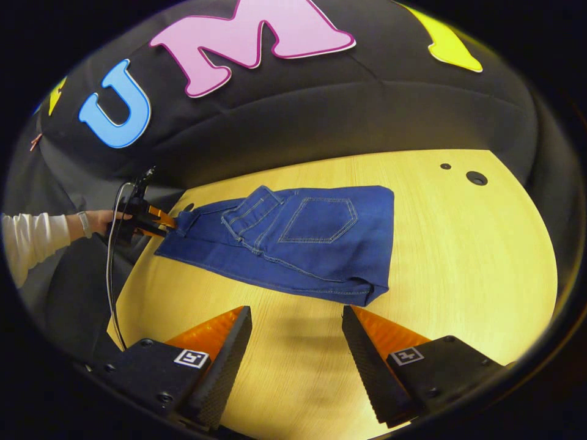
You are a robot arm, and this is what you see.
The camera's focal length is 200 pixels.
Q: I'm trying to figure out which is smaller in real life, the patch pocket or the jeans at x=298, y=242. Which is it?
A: The patch pocket
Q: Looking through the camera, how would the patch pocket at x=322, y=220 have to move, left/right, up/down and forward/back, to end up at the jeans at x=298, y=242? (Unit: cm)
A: Left 4.2 centimetres, down 4.1 centimetres, back 0.8 centimetres
